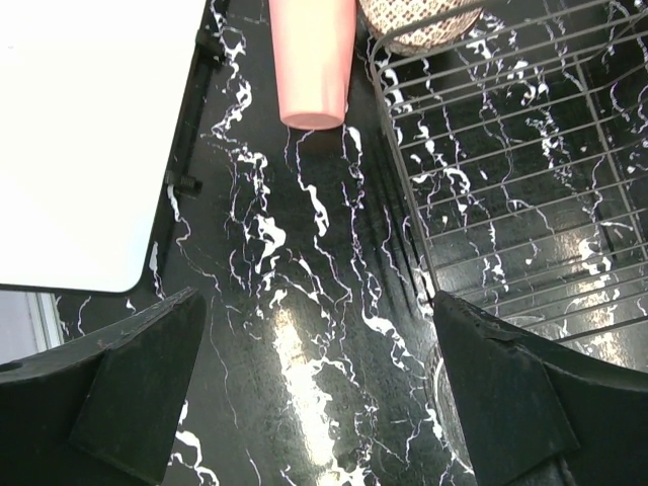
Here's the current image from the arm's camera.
Gripper to the right of the white board located at 95,71? Reply YES or NO.

YES

hey, is the beige patterned bowl located at 383,15 to the right of the gripper right now? Reply YES or NO.

YES

If the pink plastic cup located at 314,30 were picked up and set down at the dish rack located at 516,124, which way would it have moved across the image: left or right?

right

Picture-wise, does getting the dish rack located at 516,124 to the pink plastic cup located at 314,30 require moving it down or up?

up

Which way in the image, up or down, should the robot move the dish rack located at 516,124 to put it at the beige patterned bowl located at 383,15?

up

